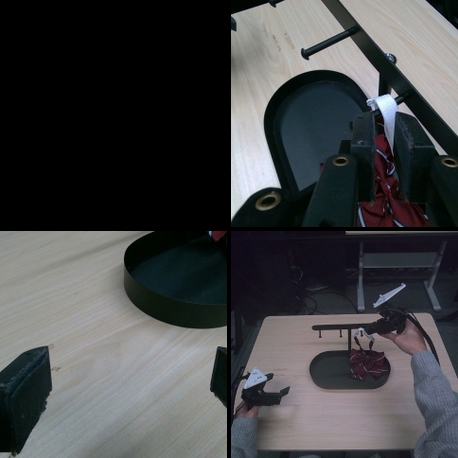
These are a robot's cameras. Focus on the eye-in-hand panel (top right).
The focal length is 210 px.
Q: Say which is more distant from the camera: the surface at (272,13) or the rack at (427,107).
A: surface at (272,13)
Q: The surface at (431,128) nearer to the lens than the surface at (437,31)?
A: yes
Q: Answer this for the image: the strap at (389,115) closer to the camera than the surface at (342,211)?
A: no
